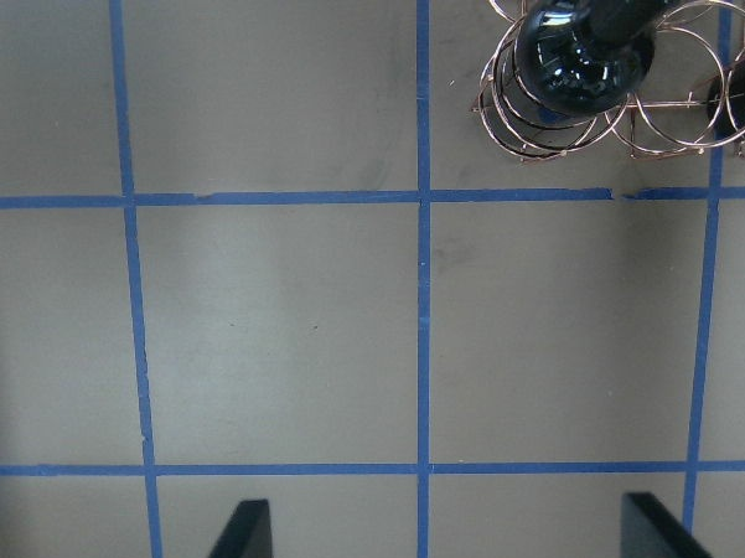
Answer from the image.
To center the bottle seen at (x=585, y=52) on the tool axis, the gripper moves 7.8 cm to the right and 16.7 cm up.
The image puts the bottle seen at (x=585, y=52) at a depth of 27.9 cm.
